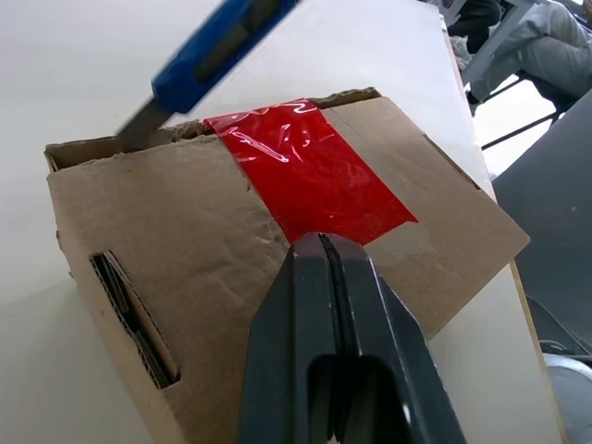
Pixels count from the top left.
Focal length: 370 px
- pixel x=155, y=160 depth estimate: 11.2 centimeters
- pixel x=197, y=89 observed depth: 10.7 centimeters
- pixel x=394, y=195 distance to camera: 13.4 centimeters
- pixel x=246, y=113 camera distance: 13.6 centimeters
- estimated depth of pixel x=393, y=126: 16.1 centimeters
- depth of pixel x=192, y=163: 11.5 centimeters
